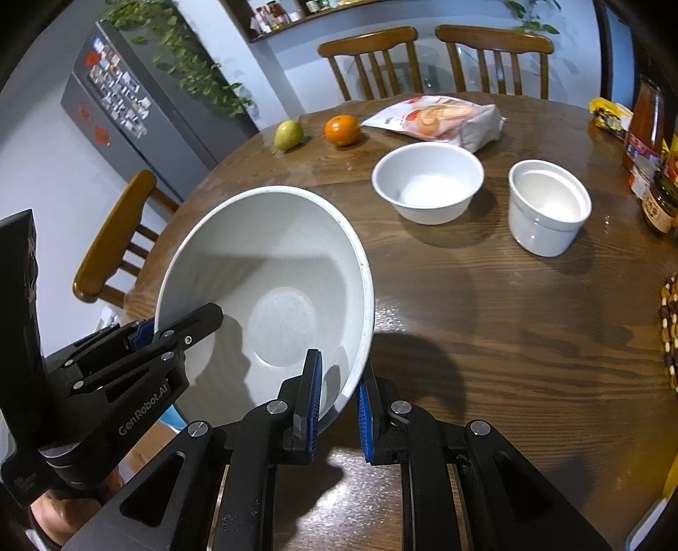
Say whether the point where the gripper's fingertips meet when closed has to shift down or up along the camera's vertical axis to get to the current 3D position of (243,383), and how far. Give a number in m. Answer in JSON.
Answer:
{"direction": "down", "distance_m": 0.025}

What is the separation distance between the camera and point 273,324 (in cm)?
16.9

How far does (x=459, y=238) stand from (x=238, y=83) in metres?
1.446

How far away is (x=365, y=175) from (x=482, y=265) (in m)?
0.206

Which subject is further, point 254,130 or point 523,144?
point 254,130

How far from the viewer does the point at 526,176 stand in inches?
7.26

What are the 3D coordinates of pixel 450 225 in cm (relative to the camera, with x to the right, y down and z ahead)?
(11.8, -6.7, 24.9)

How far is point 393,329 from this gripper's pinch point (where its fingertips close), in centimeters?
10.2

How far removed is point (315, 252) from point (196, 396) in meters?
0.114

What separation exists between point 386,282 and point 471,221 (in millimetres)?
114

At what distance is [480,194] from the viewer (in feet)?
0.836

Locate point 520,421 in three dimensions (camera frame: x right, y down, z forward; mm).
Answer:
(138, 99, 143)

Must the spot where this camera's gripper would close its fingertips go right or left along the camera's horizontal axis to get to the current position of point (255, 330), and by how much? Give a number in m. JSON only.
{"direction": "left", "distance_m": 0.057}

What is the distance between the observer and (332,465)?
178mm

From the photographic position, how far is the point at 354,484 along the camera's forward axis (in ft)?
0.538

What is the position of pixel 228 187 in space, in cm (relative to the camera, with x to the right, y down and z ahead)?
(-22.7, -21.5, 48.4)

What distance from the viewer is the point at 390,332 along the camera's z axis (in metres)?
0.218

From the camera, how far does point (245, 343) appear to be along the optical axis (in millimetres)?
170

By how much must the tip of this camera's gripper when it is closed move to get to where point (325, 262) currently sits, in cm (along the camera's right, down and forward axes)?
(-0.7, -5.2, 1.8)

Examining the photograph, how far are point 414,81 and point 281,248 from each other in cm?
111.3

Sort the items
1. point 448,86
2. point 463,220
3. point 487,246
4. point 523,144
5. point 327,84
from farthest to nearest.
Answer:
point 327,84 → point 448,86 → point 523,144 → point 463,220 → point 487,246

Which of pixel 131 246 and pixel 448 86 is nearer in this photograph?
pixel 131 246

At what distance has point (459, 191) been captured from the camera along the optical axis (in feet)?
0.818

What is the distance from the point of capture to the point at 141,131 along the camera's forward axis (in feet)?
2.827

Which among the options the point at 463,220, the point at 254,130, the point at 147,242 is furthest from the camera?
the point at 254,130

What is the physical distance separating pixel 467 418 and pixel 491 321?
81mm

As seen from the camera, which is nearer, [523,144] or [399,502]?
[399,502]
